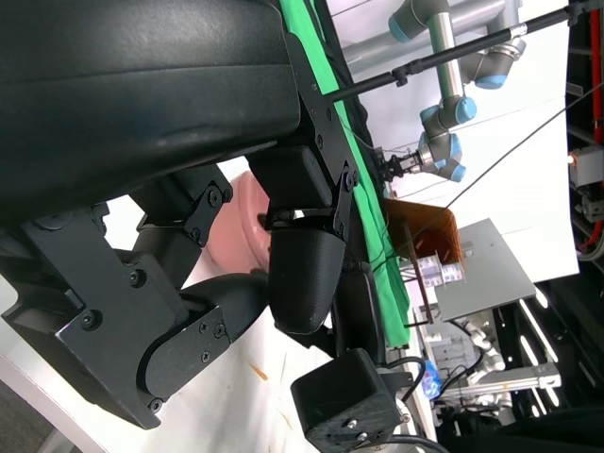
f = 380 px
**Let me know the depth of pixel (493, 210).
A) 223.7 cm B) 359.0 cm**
A

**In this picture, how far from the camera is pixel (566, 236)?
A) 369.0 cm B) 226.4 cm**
B

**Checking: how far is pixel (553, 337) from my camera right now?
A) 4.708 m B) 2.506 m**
A

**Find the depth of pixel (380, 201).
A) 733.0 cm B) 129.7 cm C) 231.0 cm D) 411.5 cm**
B

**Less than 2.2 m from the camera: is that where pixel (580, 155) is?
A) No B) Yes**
A

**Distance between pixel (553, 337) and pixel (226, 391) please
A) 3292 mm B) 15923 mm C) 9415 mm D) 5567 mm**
D

